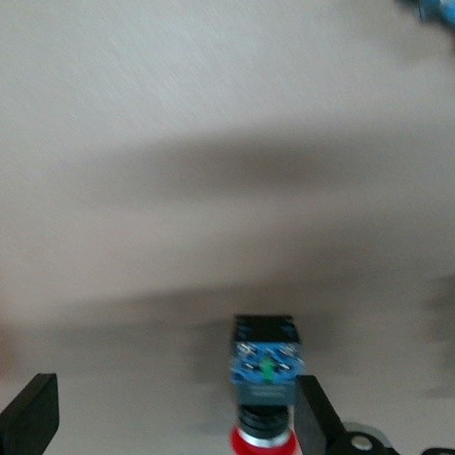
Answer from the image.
Is the switch seen at (x=264, y=394) positioned less than 13 centimetres from the arm's fingertips?
Answer:
Yes
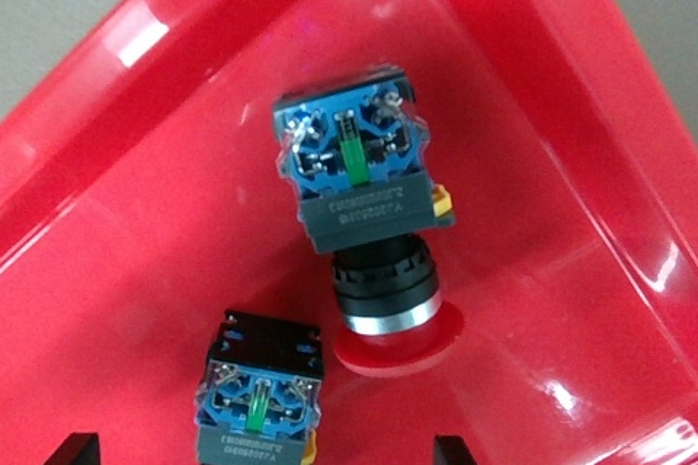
Is the red tray seen at (x=532, y=54) positioned less than 30 centimetres from the arm's fingertips?
Answer:
Yes
